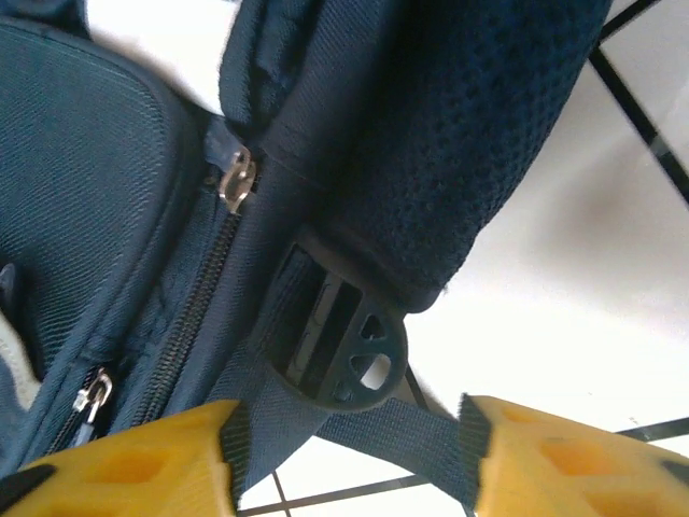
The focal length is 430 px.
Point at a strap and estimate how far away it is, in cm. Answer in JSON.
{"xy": [401, 433], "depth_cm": 14.9}
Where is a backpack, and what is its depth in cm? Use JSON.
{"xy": [336, 139], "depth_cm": 8.9}
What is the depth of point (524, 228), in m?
0.13
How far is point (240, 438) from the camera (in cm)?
8.9
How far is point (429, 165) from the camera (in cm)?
8.3
